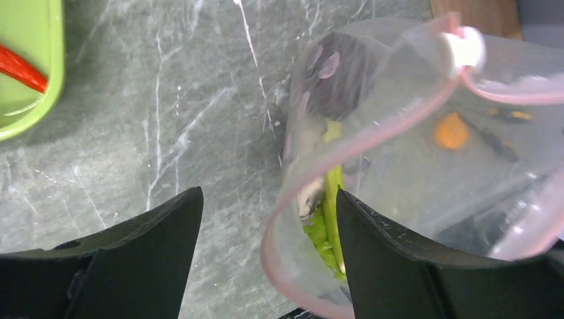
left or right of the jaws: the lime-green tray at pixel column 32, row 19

Left

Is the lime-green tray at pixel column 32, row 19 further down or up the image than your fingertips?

Up

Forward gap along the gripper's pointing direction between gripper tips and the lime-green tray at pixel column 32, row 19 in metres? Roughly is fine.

0.20 m

